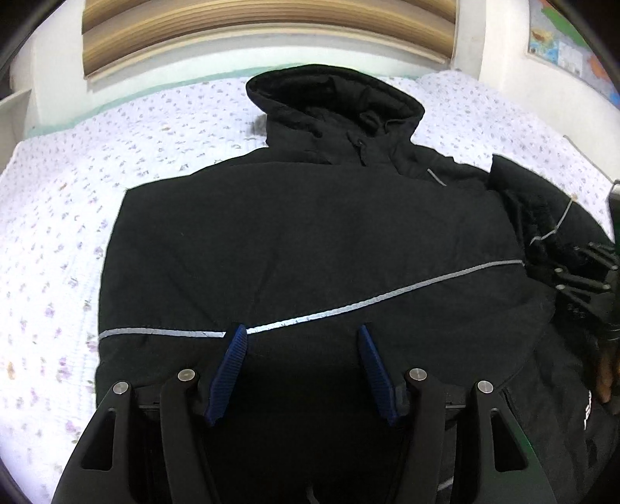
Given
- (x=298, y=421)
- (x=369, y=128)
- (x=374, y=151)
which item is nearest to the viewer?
(x=298, y=421)

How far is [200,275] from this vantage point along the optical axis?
126 millimetres

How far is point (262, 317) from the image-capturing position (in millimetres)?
118

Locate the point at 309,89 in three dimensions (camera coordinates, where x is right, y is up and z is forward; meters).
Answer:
(0.008, 0.257, 0.291)

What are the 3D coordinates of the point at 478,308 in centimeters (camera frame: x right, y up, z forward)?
(11.6, -3.1, 12.6)

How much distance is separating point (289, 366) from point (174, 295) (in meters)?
0.074

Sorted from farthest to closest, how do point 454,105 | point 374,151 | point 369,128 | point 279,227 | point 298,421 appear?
point 454,105 > point 369,128 > point 374,151 > point 279,227 > point 298,421

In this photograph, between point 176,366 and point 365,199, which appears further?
point 365,199

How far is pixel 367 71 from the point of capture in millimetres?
615

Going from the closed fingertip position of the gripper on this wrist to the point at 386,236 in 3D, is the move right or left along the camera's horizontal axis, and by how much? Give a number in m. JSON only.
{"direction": "right", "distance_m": 0.052}

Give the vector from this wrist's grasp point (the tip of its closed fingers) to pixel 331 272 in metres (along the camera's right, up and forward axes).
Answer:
(0.015, 0.029, 0.002)

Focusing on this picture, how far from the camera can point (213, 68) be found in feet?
1.669

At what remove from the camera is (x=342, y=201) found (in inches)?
6.06

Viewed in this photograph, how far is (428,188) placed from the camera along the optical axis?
0.565ft

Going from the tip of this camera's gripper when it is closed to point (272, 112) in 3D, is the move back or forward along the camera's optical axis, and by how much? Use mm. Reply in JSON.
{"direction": "forward", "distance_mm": 137}

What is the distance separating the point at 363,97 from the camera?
300 mm

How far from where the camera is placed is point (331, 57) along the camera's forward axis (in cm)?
56.7

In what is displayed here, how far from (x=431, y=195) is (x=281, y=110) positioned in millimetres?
216

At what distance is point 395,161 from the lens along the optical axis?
23.4cm

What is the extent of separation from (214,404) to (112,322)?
97 mm

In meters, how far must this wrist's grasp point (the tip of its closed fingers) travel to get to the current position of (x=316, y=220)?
0.062

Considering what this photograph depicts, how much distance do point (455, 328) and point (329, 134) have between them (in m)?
0.226

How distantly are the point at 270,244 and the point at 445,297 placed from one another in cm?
11.1

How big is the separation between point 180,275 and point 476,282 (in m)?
0.193

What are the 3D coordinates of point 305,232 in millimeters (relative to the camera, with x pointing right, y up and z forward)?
(1, 18, 141)

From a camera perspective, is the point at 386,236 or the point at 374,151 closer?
the point at 386,236

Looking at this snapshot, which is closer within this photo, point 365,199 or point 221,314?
point 221,314
